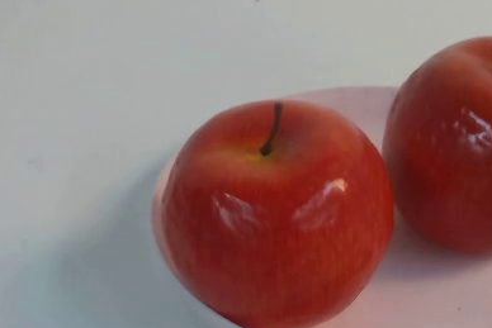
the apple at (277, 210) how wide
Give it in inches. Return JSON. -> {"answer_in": 3.1}
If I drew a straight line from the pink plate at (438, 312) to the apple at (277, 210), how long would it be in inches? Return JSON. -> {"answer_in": 3.7}
